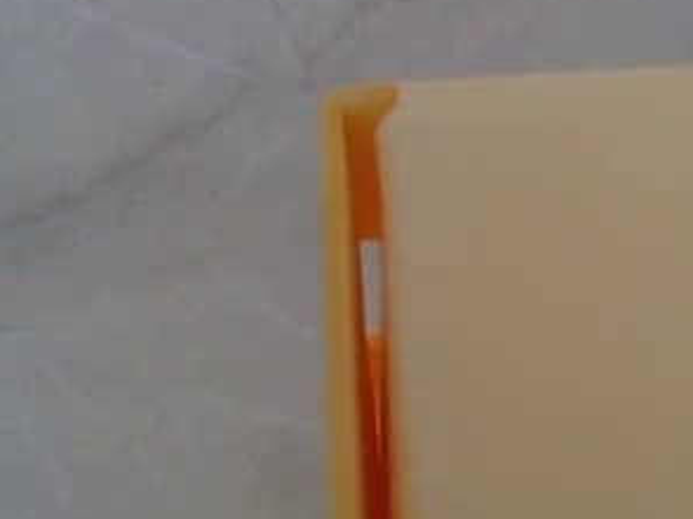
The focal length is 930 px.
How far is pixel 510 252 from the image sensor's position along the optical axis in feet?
0.21

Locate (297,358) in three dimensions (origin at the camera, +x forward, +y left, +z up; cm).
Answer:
(14.3, 0.8, -1.5)

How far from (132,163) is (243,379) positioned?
0.128 feet

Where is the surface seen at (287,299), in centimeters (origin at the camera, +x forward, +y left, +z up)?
(14.5, 0.9, -0.6)

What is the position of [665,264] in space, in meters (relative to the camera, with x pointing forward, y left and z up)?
(0.061, -0.022, 0.000)

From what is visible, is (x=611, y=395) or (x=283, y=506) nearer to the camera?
(x=611, y=395)

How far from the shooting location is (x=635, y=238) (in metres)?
0.06

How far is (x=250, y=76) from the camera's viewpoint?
0.505 ft

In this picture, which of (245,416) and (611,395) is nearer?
(611,395)

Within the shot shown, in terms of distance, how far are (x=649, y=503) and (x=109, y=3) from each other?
5.11 inches

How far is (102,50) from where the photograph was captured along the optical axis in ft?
0.51

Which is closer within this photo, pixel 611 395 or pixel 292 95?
pixel 611 395

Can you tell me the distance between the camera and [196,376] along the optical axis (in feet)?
0.47

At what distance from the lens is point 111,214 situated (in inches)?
5.85

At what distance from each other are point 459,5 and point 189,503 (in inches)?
3.61

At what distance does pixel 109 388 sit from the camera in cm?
14.2

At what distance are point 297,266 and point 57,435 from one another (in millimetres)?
45

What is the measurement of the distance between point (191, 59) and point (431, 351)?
106mm

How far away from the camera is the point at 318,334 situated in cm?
14.4

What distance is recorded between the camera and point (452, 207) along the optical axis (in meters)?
0.06

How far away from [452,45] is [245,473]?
0.252 ft
